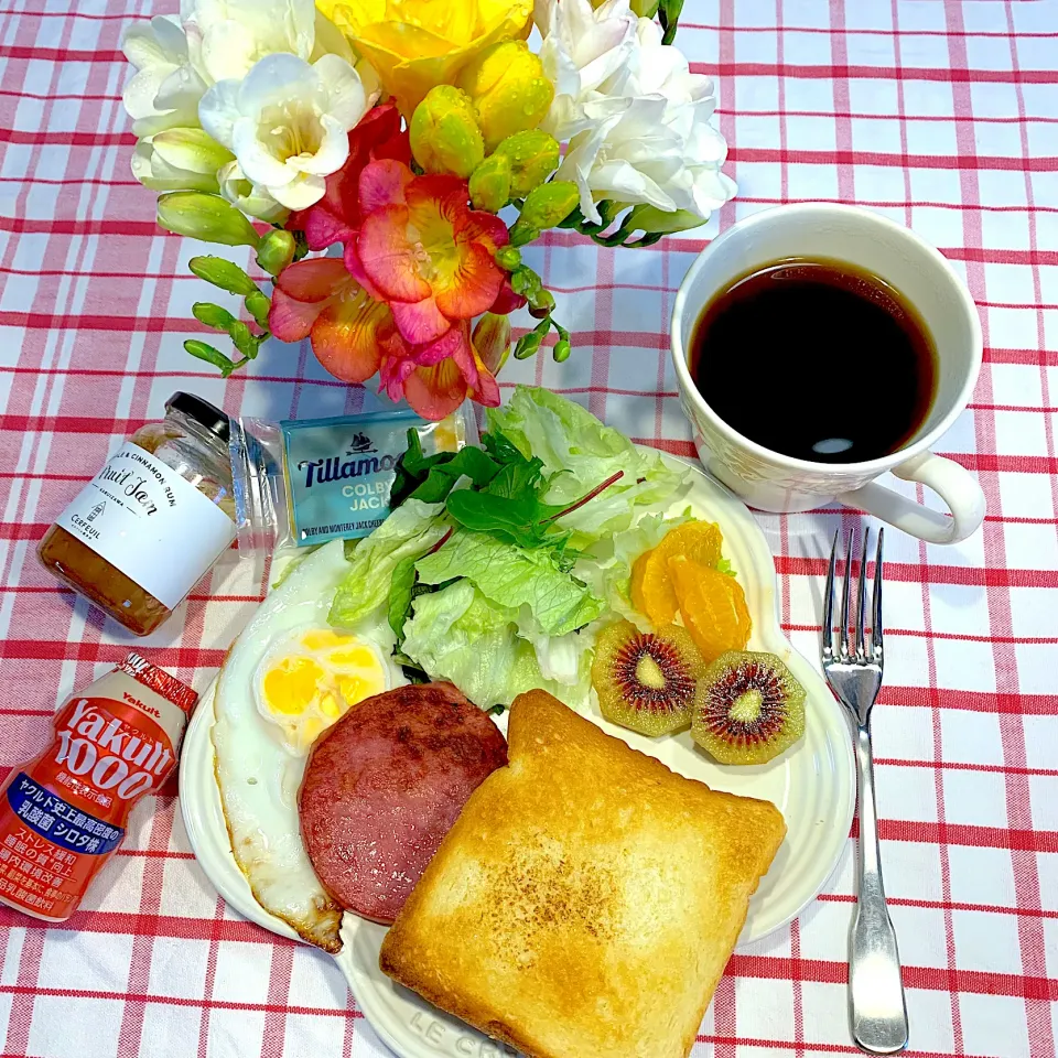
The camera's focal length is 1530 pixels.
How much jaw opening does the orange segment at (711, 607) require? Answer in mm. A rough figure will do.

around 24 mm

Guess the length of the fried egg at (285, 729). Answer in mm. A rough figure will do.

around 133 mm

Please compute the straight-line distance between the white coffee mug at (932, 308) and the fried egg at (285, 729). Answer in mm. A rough figure will do.

around 276 mm

Edge to edge, how wide is the salad greens at (513, 548)? Answer in mm. A rough figure will do.

around 114 mm

With the gripper opened to 140 mm, will the fried egg at (285, 729) fit between the fingers?

yes

real length of the small jar of jam at (149, 517)? Answer in mm. A rough figure will do.

around 83 mm

The small jar of jam at (149, 517): how wide? Answer in mm. A rough figure will do.

around 54 mm

